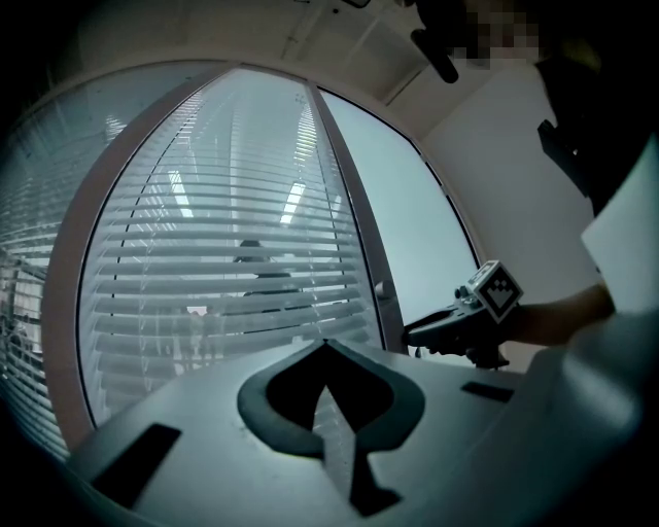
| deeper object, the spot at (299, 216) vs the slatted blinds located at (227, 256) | the spot at (299, 216) |
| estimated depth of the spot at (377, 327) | 21.5 cm |
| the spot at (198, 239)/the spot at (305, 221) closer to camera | the spot at (198, 239) |
